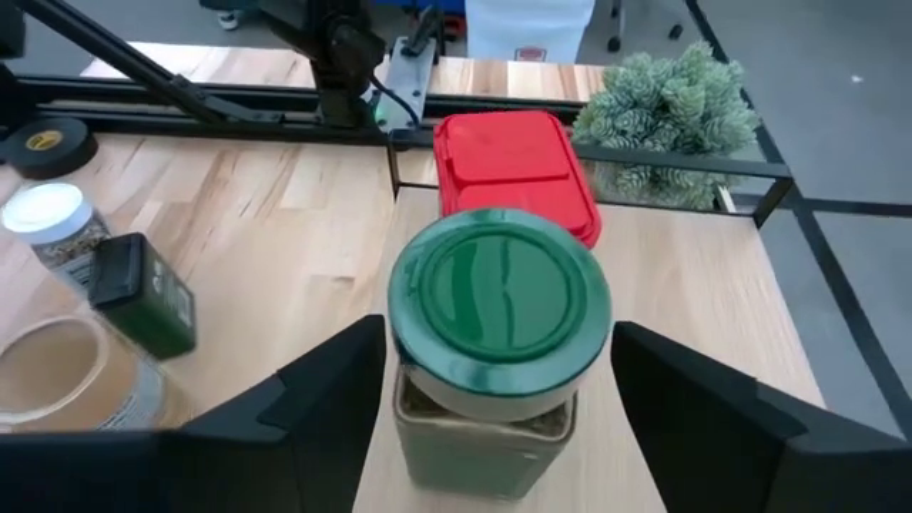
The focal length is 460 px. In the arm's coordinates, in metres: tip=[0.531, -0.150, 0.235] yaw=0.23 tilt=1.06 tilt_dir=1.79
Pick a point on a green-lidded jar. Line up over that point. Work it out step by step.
Green-lidded jar: pixel (502, 301)
Where the gripper would land: (501, 337)
Offset right in the image ≈ -0.002 m
Offset up in the image ≈ -0.004 m
Image right, in the arm's axes = (cos(yaw), sin(yaw)) = (cos(0.23), sin(0.23)) = (0.974, 0.228)
Image up, in the arm's axes = (-sin(yaw), cos(yaw)) = (-0.228, 0.974)
Move = offset right * image right + offset up * image up = -0.002 * (0.974, 0.228) + (-0.004) * (-0.228, 0.974) = (-0.001, -0.004) m
Target = tip + move = (0.531, -0.150) + (-0.001, -0.004) = (0.530, -0.154) m
Length of the move = sqrt((-0.001)^2 + (-0.004)^2) = 0.004 m
Lined up before moving (within 0.02 m)? 0.004 < 0.02, so yes
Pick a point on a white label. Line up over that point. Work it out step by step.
White label: pixel (134, 415)
Where the gripper would land: (501, 337)
Offset right in the image ≈ -0.189 m
Offset up in the image ≈ 0.043 m, after correcting for the viewing angle (in raw pixels, the point is below the landing spot)
Image right, in the arm's axes = (cos(yaw), sin(yaw)) = (cos(0.23), sin(0.23)) = (0.974, 0.228)
Image up, in the arm's axes = (-sin(yaw), cos(yaw)) = (-0.228, 0.974)
Move = offset right * image right + offset up * image up = -0.189 * (0.974, 0.228) + 0.043 * (-0.228, 0.974) = (-0.194, -0.001) m
Target = tip + move = (0.531, -0.150) + (-0.194, -0.001) = (0.337, -0.151) m
Length of the move = sqrt((-0.194)^2 + (-0.001)^2) = 0.194 m
Lined up before moving (within 0.02 m)? 0.194 >= 0.02, so no
